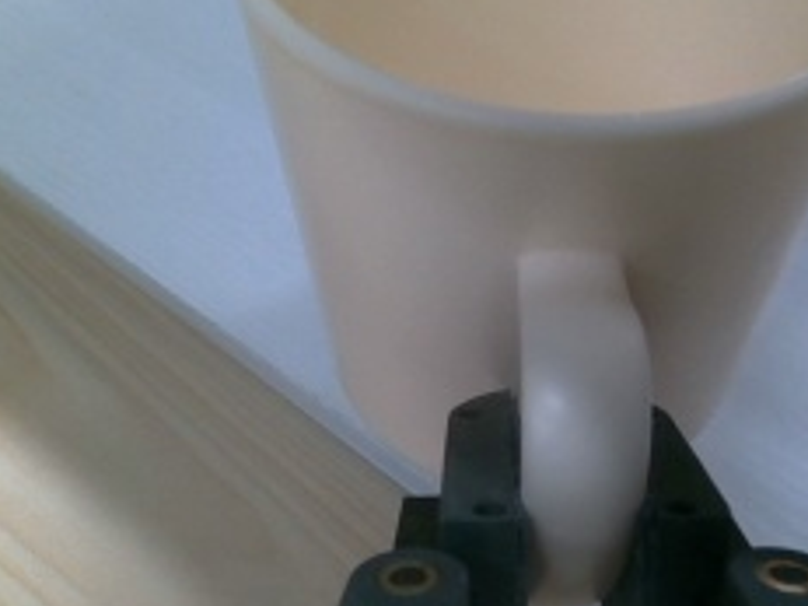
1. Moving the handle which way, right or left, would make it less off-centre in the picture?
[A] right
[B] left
B
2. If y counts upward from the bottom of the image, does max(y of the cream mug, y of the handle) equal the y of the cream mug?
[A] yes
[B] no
A
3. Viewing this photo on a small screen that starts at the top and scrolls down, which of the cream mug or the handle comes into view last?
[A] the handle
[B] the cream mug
A
